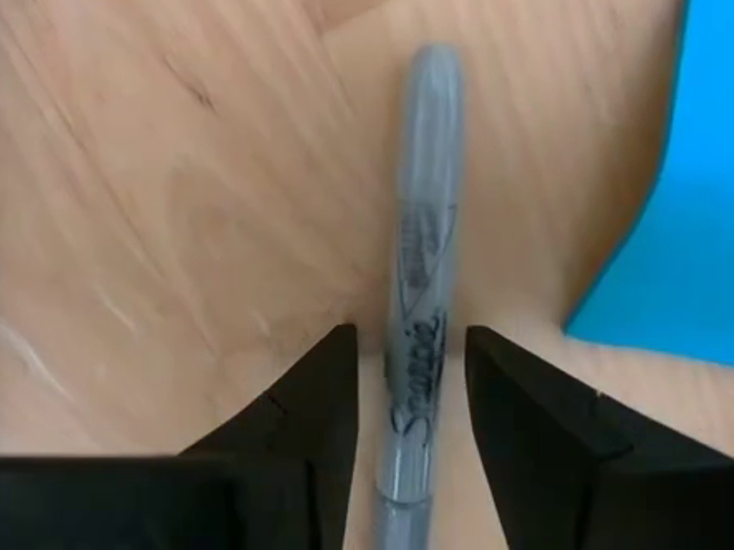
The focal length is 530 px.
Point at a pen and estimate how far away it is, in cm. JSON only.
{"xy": [433, 125], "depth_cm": 9.2}
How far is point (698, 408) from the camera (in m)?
0.118
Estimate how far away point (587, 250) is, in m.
0.105
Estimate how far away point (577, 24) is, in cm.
9.2
